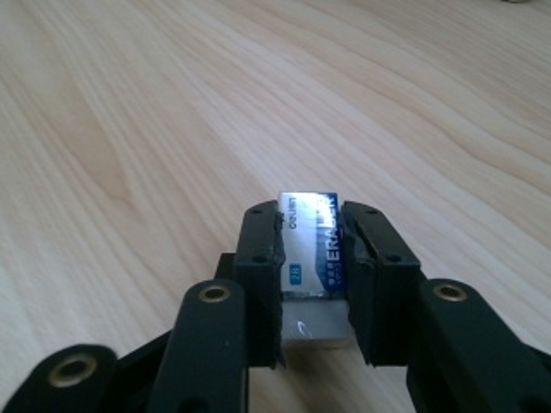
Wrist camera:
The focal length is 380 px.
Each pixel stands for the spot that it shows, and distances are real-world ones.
What's the spatial distance between the spot at (138,47) and the spot at (410,181)?
Answer:
12.6 cm
Looking at this photo, is the spot at (446,19) farther from the camera than the spot at (407,176)?
Answer:
yep
From where this photo was taken, how far away is the spot at (62,221)?
Answer:
11.8 cm
Is it the case that the spot at (138,47) is closer to the camera than the spot at (253,131)?
Answer:
nope
how far away is the spot at (264,26) from the camera in this shot
Answer:
17.1 cm
How far is the spot at (410,181) from me, looking through this camera?
Answer:
12.8 cm
Work out how far the spot at (264,26) is from the spot at (62,221).
Answer:
11.9 cm
